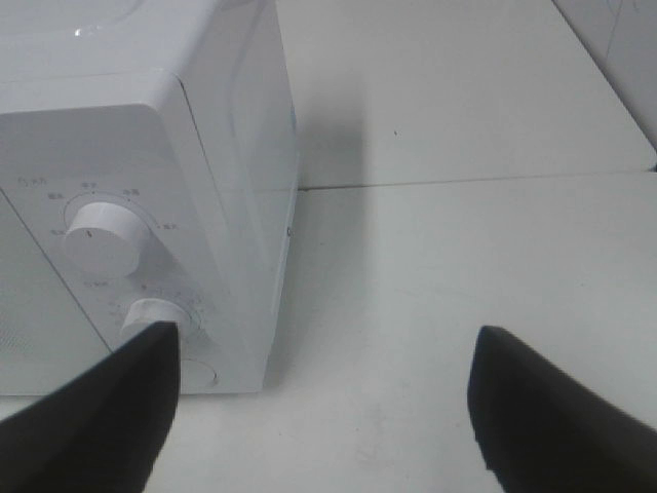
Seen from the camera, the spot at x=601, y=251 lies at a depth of 45 cm.
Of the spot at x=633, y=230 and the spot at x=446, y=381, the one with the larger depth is the spot at x=633, y=230.
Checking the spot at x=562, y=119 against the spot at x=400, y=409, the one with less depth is the spot at x=400, y=409.
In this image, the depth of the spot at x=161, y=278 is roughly 29 cm.
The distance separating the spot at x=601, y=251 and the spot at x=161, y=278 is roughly 37 cm.
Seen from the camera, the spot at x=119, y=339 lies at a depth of 33 cm.
